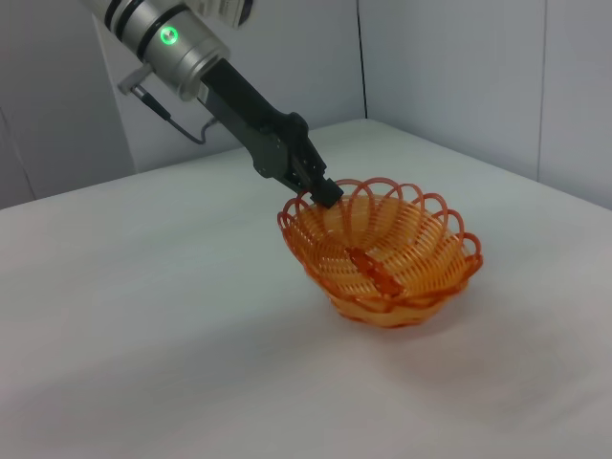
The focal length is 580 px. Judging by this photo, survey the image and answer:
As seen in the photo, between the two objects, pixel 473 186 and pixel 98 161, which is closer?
pixel 473 186

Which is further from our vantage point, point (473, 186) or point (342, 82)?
point (342, 82)

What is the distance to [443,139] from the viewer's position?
834 millimetres

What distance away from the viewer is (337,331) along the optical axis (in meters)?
0.463

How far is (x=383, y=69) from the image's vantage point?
921 mm

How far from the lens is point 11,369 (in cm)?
47.2

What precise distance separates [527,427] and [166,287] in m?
0.349

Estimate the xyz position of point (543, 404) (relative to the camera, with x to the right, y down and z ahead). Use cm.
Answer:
(14.5, 10.9, 36.6)

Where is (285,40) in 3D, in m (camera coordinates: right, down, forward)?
(-0.041, -0.299, 0.911)

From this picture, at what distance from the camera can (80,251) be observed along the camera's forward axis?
2.167 feet

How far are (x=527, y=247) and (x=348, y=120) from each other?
20.85 inches

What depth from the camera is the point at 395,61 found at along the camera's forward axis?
34.92 inches

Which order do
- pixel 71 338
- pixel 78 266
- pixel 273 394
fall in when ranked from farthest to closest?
pixel 78 266 → pixel 71 338 → pixel 273 394

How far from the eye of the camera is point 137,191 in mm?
818

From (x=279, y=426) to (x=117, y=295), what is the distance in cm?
25.4

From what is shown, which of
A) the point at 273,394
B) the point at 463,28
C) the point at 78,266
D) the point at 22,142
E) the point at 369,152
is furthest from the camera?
the point at 22,142

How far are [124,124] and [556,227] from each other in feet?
1.985

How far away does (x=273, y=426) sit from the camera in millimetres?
379

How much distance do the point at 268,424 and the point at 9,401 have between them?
205 millimetres

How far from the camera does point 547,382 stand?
38.4 centimetres

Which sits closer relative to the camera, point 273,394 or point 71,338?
point 273,394

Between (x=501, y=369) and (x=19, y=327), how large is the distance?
16.35 inches

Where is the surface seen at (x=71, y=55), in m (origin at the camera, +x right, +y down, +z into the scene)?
(-0.438, -0.319, 1.064)
